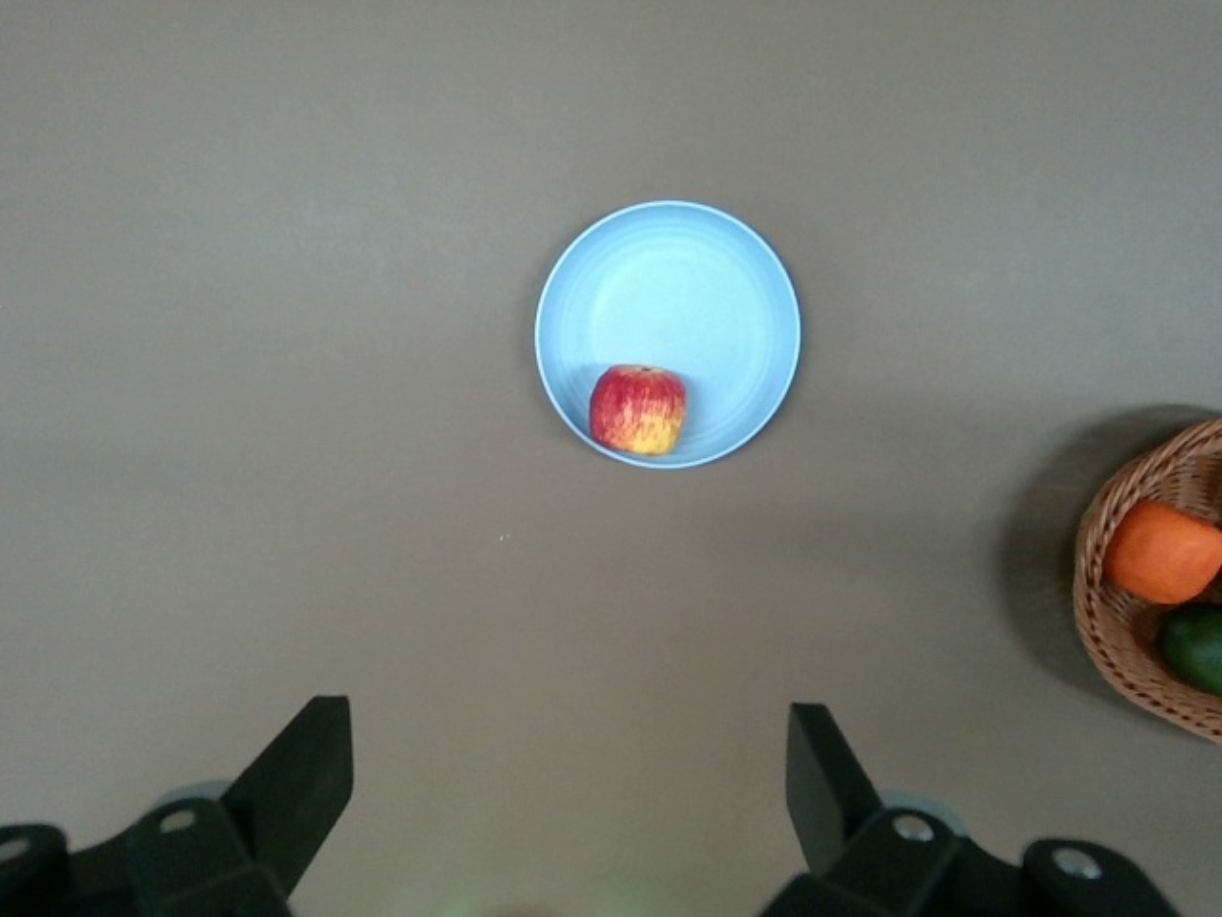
(1) How far from the camera would you say the apple at [638, 407] is?
[1] 526 mm
[2] 149 mm
[3] 280 mm
[4] 79 mm
Solution: [1] 526 mm
(2) width check, the apple at [638, 407] vs 170 mm: is it wider
[1] Yes
[2] No
Solution: [2] No
